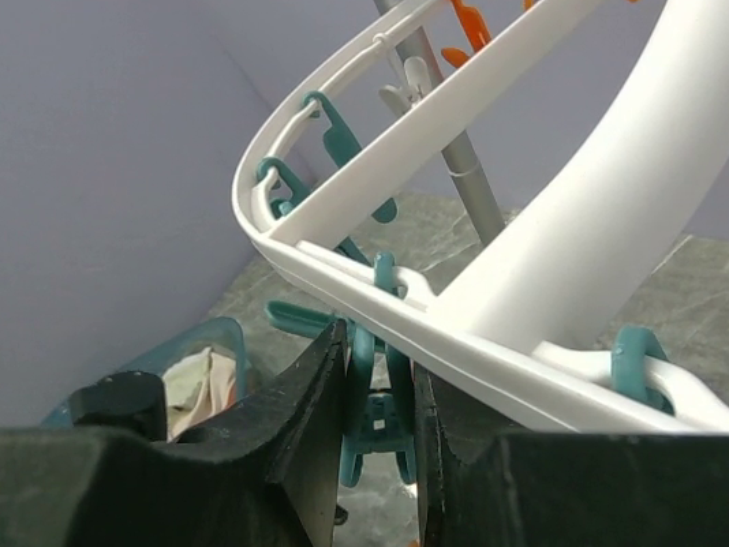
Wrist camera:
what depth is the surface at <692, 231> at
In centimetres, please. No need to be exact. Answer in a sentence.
From where the picture was taken, the surface at <692, 231> is about 55 cm away.
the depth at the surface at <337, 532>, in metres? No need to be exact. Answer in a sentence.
The estimated depth of the surface at <337, 532> from the camera is 0.54 m.
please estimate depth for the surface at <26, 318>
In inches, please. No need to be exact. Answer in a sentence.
The camera sees the surface at <26, 318> at a depth of 29 in.
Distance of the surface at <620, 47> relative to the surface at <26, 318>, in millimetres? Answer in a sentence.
The surface at <620, 47> lies at a distance from the surface at <26, 318> of about 771 mm.
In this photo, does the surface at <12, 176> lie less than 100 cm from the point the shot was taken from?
yep
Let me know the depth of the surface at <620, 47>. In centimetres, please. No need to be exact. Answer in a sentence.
The surface at <620, 47> appears at a camera distance of 44 cm.
